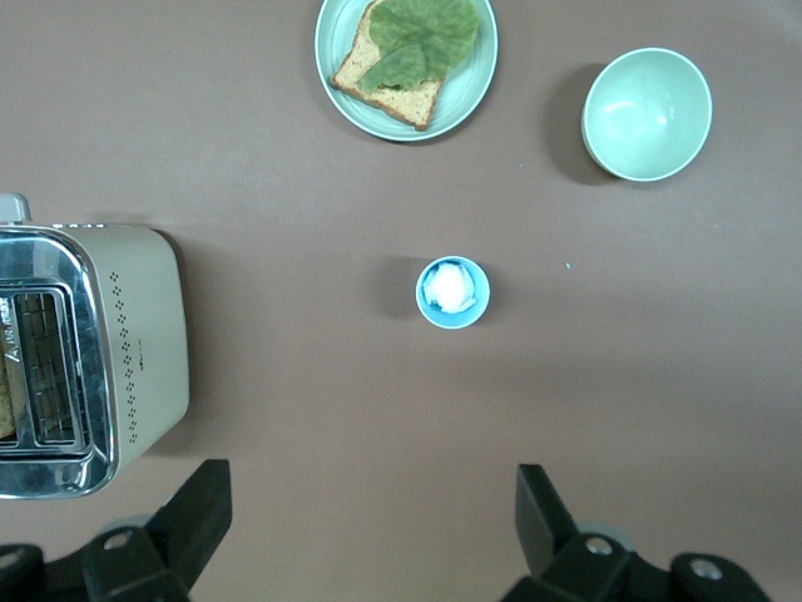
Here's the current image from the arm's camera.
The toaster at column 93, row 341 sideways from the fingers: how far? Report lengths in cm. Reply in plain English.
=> I need to move sideways to line up with the toaster at column 93, row 341, and the move is 26.6 cm to the left.
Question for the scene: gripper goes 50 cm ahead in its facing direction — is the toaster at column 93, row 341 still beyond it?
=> no
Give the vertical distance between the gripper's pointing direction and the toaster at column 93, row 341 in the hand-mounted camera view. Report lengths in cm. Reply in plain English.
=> In the wrist view, the vertical jog that puts the tool tip in line with the toaster at column 93, row 341 is 0.8 cm up.
